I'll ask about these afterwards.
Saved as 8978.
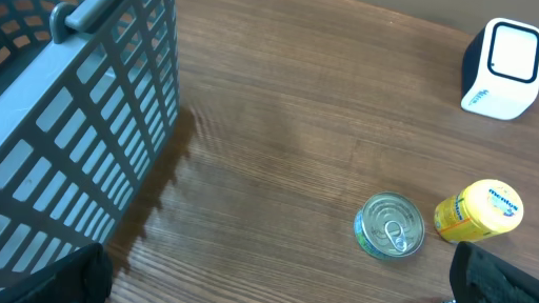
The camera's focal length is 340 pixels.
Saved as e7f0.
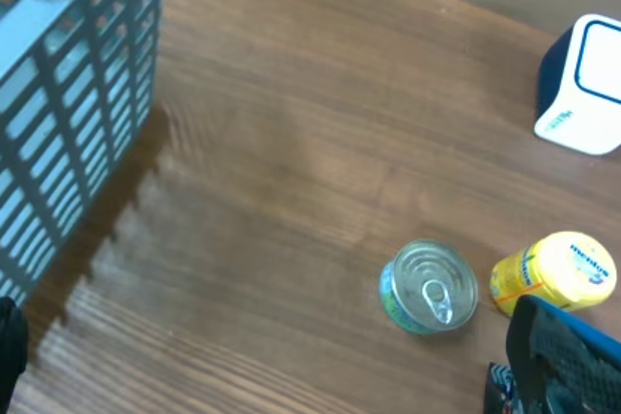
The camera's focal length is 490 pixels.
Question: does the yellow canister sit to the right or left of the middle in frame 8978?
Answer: Right.

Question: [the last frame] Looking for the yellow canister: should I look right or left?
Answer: Right.

